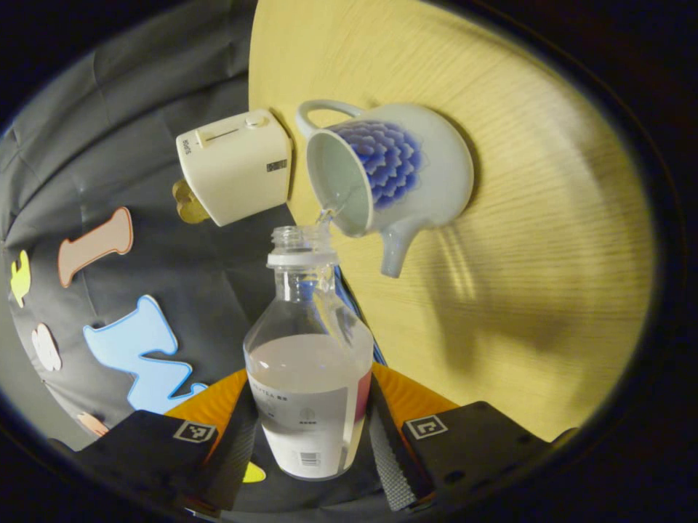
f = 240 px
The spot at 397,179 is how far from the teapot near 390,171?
About 0.5 cm apart.
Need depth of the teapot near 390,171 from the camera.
The camera is 8.5 cm from the teapot near 390,171.
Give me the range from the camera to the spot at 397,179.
Depth: 8.8 cm.
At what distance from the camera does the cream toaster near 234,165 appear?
24.8 cm or so.
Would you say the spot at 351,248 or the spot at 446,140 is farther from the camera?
The spot at 351,248 is more distant.
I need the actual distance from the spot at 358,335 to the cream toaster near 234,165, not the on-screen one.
That's roughly 27.4 cm.
